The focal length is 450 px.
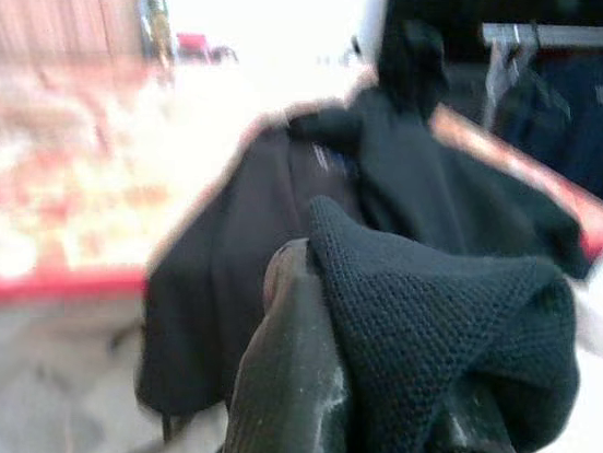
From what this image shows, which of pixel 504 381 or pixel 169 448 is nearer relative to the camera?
pixel 504 381

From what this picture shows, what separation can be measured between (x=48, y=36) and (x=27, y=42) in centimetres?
4.7

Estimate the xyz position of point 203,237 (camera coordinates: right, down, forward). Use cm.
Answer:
(-6.9, 0.8, 31.6)

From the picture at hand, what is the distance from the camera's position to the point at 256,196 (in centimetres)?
35.3

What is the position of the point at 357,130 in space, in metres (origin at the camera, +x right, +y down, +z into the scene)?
(0.056, -0.094, 0.432)

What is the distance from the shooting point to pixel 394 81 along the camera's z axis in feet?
1.670

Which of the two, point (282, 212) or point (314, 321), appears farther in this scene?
point (282, 212)

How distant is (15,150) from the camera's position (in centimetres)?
49.8

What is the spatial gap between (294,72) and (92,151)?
2.179 ft

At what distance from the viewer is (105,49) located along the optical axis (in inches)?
40.76

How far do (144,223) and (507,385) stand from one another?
0.344 metres

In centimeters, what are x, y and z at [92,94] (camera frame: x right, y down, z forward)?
(-35.3, -22.3, 75.2)

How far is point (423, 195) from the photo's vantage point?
1.075 ft

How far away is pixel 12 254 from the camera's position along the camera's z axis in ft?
1.052

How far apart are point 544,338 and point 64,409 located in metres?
1.203

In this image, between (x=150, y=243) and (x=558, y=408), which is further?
(x=150, y=243)

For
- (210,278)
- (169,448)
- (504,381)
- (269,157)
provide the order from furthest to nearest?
(169,448) > (269,157) > (210,278) > (504,381)

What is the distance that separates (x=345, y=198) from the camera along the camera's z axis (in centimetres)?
34.9

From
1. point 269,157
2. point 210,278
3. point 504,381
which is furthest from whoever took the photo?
point 269,157

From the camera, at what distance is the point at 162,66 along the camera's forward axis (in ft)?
3.487

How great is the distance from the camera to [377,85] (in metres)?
0.529

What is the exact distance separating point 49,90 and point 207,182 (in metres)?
0.514

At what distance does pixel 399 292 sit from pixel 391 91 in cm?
49.3
